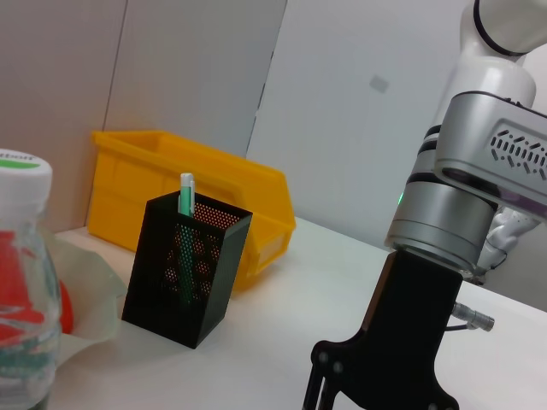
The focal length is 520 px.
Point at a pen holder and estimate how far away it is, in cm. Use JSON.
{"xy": [186, 258], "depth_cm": 42.5}
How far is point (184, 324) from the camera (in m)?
0.44
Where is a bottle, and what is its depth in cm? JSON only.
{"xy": [29, 285], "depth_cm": 20.2}
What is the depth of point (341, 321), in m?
0.57
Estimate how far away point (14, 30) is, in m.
0.45
